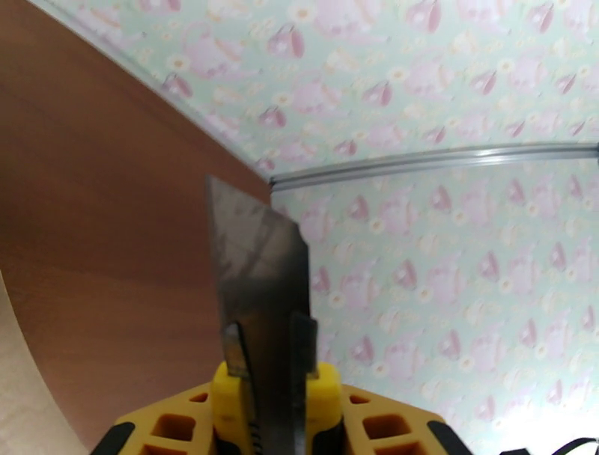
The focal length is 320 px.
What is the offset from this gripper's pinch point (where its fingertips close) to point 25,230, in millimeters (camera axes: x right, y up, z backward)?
(-251, 53, -132)

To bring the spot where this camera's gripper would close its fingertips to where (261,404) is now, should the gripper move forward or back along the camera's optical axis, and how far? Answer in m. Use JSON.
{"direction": "back", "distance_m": 0.024}

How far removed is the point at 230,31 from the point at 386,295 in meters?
0.59

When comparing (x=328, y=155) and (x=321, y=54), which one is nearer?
(x=321, y=54)

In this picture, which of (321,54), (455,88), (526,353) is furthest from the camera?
(526,353)

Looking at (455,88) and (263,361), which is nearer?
(263,361)

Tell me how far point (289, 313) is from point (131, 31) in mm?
446

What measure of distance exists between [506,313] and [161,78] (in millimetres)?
805

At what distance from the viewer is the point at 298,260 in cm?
6.6

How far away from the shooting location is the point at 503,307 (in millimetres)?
541

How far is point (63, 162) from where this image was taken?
0.27 metres

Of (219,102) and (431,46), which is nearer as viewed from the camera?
(431,46)

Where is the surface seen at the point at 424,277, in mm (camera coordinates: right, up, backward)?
(306, -90, -635)

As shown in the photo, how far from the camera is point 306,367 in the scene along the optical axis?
0.07m

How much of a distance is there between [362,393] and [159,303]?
1.202 feet

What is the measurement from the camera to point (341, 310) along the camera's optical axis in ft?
2.27

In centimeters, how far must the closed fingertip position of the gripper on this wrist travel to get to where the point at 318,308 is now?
63.9

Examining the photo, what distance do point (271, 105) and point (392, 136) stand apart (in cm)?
26.7

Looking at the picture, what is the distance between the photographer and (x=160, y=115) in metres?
0.42

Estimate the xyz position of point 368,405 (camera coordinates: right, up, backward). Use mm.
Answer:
(23, -45, -74)

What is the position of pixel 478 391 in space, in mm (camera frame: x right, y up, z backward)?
(422, -335, -514)

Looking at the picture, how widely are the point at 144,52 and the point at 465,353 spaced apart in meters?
0.81

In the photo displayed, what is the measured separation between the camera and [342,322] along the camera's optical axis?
683 millimetres

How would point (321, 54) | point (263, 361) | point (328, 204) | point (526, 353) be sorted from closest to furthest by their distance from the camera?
point (263, 361)
point (321, 54)
point (526, 353)
point (328, 204)

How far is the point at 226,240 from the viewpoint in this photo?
62mm

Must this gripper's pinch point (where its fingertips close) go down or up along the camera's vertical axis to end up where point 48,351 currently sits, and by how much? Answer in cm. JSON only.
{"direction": "down", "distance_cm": 6.7}

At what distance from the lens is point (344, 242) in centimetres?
72.8
